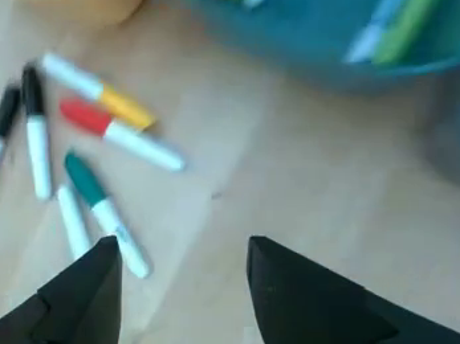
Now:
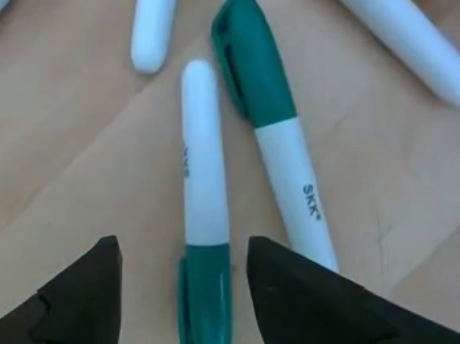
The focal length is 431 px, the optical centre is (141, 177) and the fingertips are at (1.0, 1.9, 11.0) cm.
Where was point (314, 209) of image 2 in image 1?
[123, 237]
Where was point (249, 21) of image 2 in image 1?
[74, 165]
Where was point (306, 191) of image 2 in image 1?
[117, 230]
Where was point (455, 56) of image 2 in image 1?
[164, 152]
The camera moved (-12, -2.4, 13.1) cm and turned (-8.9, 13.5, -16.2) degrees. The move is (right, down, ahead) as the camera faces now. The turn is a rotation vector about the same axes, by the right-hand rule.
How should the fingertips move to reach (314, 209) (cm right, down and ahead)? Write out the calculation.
In image 1: (123, 237)
Lens distortion: small
Corrected for the turn = (123, 237) rotated by (8.9, -13.5, 16.2) degrees = (13, 149)
Disparity in x = 13 - 314 = -301 px
Pixels from centre = 13 - 141 = -128 px
Depth = (focal length * move right - pixels from centre * move ahead) / disparity = (431 * (-12) - (-128) * 13.1) / (-301) = (-5172 - (-1676.8)) / (-301) = -3495.2 / (-301) = 11.6 cm
Right of the camera = (x - centre x) * depth / focal length = (314 - 141) * 11.6 / 431 = 4.7 cm
Down from the camera = (y - centre y) * depth / focal length = (209 - 177) * 11.6 / 431 = 0.9 cm
From the fingertips = (right, down, depth) - fingertips = (4.7, 0.9, 11.6) - (1.0, 1.9, 11.0) = (3.7, -1.0, 0.6) cm
Is that point where the fingertips would close? maybe
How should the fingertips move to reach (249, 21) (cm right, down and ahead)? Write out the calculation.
In image 1: (74, 165)
Lens distortion: small
Corrected for the turn = (74, 165) rotated by (8.9, -13.5, 16.2) degrees = (-21, 59)
Disparity in x = -21 - 249 = -270 px
Pixels from centre = -21 - 141 = -162 px
Depth = (focal length * move right - pixels from centre * move ahead) / disparity = (431 * (-12) - (-162) * 13.1) / (-270) = (-5172 - (-2122.2)) / (-270) = -3049.8 / (-270) = 11.3 cm
Right of the camera = (x - centre x) * depth / focal length = (249 - 141) * 11.3 / 431 = 2.8 cm
Down from the camera = (y - centre y) * depth / focal length = (21 - 177) * 11.3 / 431 = -4.1 cm
From the fingertips = (right, down, depth) - fingertips = (2.8, -4.1, 11.3) - (1.0, 1.9, 11.0) = (1.8, -6.0, 0.3) cm
Is that point where the fingertips would close? no
